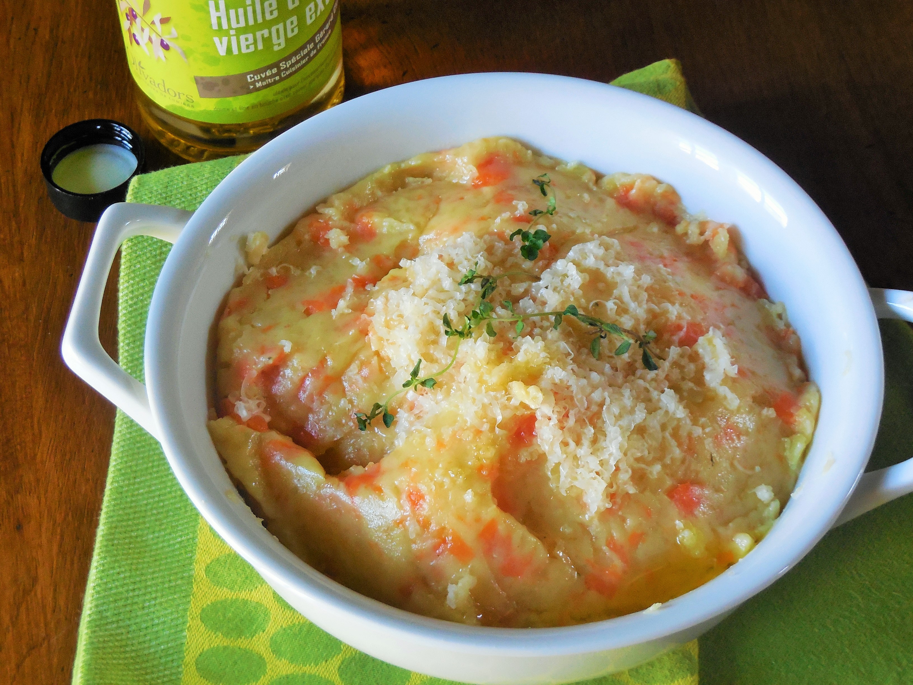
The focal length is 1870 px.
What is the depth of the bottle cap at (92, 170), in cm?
59.4
